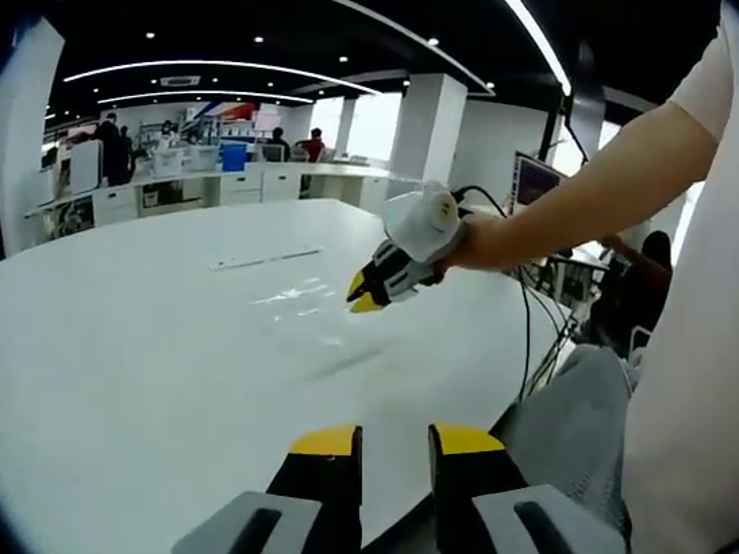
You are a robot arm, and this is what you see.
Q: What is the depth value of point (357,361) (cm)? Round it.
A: ~39 centimeters.
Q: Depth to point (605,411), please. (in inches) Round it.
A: ~7 inches.
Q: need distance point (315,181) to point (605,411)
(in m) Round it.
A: ~4.01 meters.
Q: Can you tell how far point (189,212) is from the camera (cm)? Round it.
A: ~93 centimeters.
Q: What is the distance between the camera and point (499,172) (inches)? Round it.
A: ~168 inches.
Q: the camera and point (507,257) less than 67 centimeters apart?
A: Yep.
